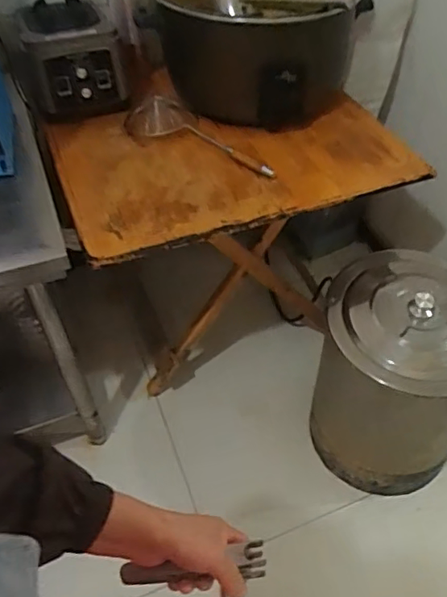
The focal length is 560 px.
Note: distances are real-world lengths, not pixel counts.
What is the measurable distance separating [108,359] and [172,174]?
656mm

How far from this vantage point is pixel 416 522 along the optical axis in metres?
1.433

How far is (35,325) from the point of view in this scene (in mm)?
1377

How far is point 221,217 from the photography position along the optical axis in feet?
3.665

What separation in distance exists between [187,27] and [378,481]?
3.814ft

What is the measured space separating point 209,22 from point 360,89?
63.6 cm

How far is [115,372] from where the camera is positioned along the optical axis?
165.9 centimetres

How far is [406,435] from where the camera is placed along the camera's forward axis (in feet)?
4.210

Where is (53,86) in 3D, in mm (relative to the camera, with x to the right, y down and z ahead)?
(-371, -466, 1275)

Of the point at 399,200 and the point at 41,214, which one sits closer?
the point at 41,214

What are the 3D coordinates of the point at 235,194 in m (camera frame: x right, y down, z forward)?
(0.027, -0.215, 1.170)

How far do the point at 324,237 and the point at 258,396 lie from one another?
0.624 metres

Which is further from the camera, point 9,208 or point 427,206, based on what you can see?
point 427,206

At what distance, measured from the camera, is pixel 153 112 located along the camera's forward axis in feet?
4.380

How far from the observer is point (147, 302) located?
5.409 feet

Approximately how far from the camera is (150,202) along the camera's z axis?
1175mm

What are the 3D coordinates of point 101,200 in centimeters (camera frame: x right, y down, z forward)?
(-24.9, -20.2, 118.6)

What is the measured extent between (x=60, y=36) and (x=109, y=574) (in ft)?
3.536

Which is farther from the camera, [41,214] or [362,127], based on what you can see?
[362,127]

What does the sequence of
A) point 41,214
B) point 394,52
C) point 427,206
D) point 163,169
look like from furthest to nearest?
point 427,206 → point 394,52 → point 163,169 → point 41,214

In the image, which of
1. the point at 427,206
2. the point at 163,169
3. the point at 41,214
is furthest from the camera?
the point at 427,206

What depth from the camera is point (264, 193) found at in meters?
1.157

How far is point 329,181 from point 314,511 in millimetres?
823
